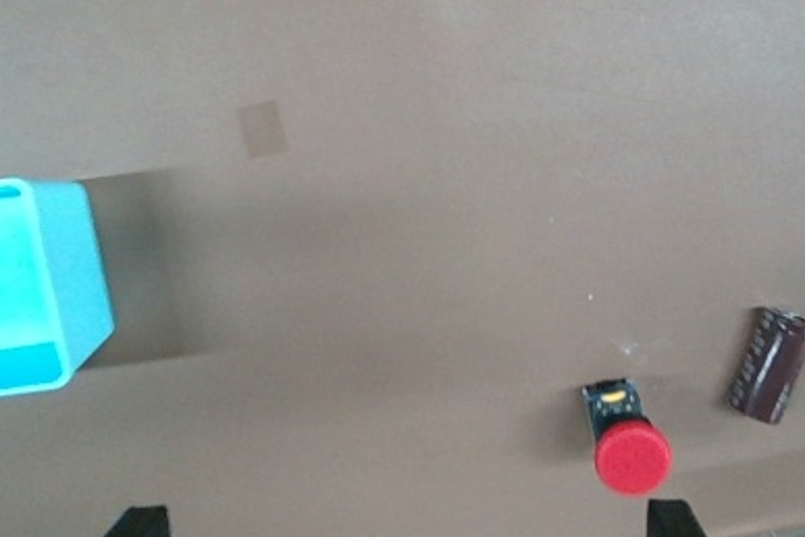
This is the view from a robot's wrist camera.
**Grasp planning: width of the red button? I need it in cm. Answer in a sentence.**
My estimate is 3.8cm.

